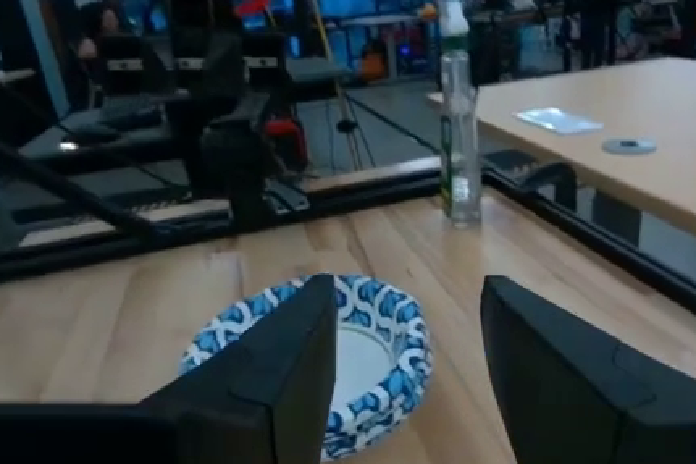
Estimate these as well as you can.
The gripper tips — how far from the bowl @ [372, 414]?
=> The gap is 9.3 in.
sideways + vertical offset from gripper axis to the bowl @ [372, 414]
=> You'd move 0.1 in to the left and 6.9 in down.
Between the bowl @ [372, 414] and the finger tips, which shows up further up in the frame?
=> In the frame, the finger tips appear further up.
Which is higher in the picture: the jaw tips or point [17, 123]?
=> Point [17, 123] is higher in the picture.
